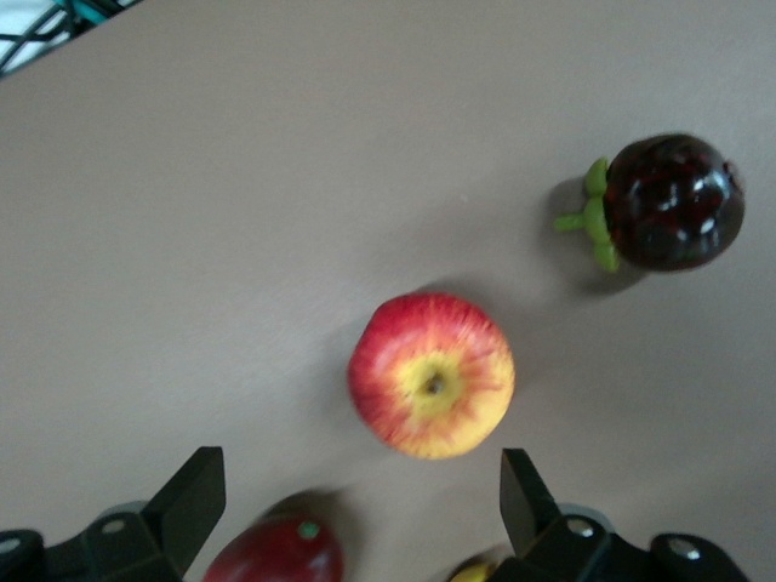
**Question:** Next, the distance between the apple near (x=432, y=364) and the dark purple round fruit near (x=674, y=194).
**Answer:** 12.2 cm.

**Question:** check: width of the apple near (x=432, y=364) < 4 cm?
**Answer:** No.

